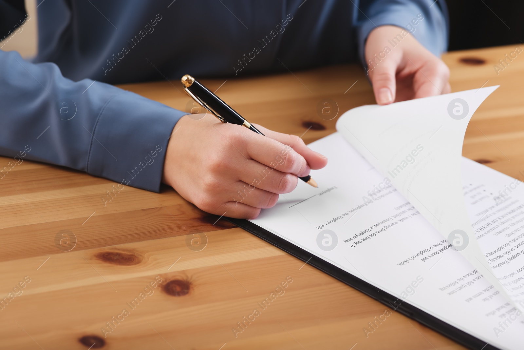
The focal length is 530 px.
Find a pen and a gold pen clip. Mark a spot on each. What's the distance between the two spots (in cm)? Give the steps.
Pen: pixel (222, 110), depth ≈ 40.1 cm
Gold pen clip: pixel (204, 105), depth ≈ 39.9 cm
Difference across the image ≈ 1.4 cm
Depth difference = 40.1 - 39.9 = 0.2 cm
Total distance = √(difference across the image² + depth difference²) = √(1.4² + 0.2²) = 1.4 cm
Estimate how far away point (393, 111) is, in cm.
44.8
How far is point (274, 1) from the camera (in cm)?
54.5
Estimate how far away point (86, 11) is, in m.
0.519
